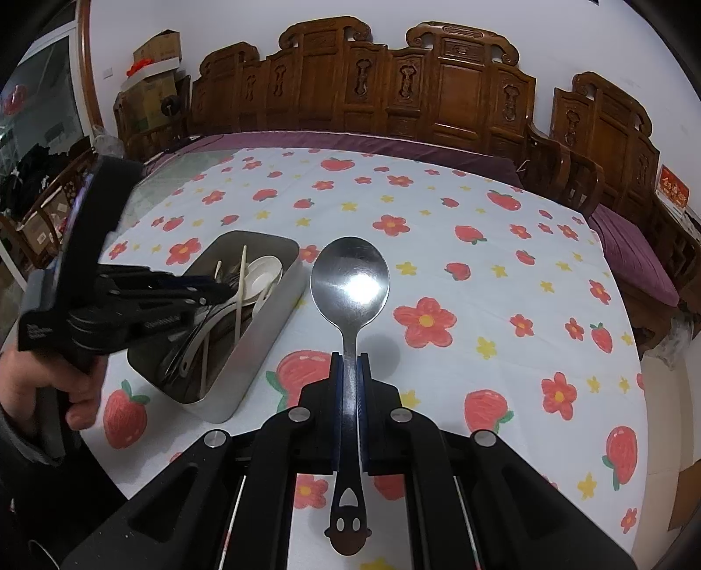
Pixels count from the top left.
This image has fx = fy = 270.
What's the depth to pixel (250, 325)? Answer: Looks like 0.220 m.
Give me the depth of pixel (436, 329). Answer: 0.279 m or so.
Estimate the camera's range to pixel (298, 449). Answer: Looks like 0.069 m.
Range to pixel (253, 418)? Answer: 0.217 m, roughly.
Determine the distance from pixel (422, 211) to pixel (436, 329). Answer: Estimated: 0.238 m.
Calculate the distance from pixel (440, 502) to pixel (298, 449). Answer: It's about 0.043 m.
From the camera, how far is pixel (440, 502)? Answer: 0.045 m.
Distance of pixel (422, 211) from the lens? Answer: 0.434 m or so.
